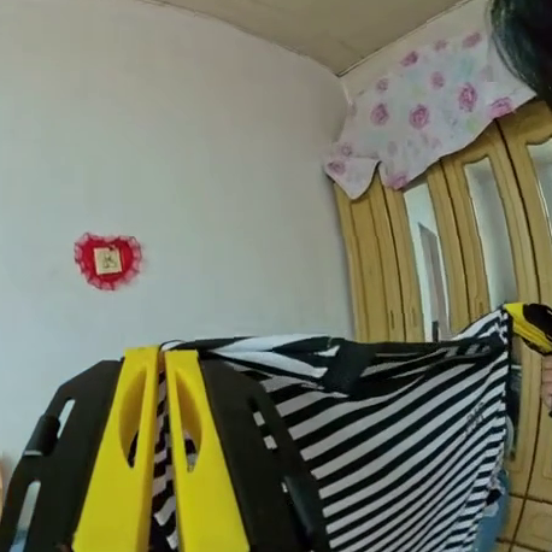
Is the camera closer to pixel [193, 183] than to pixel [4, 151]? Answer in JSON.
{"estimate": false}
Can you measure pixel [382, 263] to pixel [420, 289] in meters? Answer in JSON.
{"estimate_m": 0.3}
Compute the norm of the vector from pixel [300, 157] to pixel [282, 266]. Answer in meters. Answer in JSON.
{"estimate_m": 0.9}
